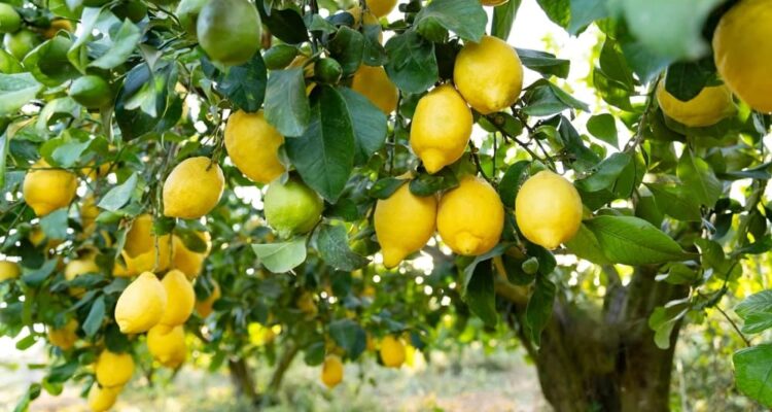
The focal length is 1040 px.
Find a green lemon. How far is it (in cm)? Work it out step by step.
Location: (291, 207)
Opposite edges: (266, 194), (318, 220)
Size in pixels = √((318 − 266)² + (220 − 194)²) = 58 px
True size ≈ 5.8 cm
Distance from the camera = focal length × true size / size in pixels = 1040 × 5.8 / 58 = 104.0 cm
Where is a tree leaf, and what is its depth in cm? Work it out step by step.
Location: (325, 144)
Opposite edges: (323, 197), (328, 86)
Size in pixels = √((328 − 323)² + (197 − 86)²) = 111 px
True size ≈ 10.4 cm
Distance from the camera = focal length × true size / size in pixels = 1040 × 10.4 / 111 = 97.4 cm
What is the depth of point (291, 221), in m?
1.030
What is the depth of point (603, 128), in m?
1.255
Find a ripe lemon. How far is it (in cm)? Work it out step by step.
Location: (404, 224)
Opposite edges: (385, 266), (416, 196)
Size in pixels = √((416 − 385)² + (266 − 196)²) = 77 px
True size ≈ 8.0 cm
Distance from the camera = focal length × true size / size in pixels = 1040 × 8.0 / 77 = 108.1 cm
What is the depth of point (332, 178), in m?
0.959
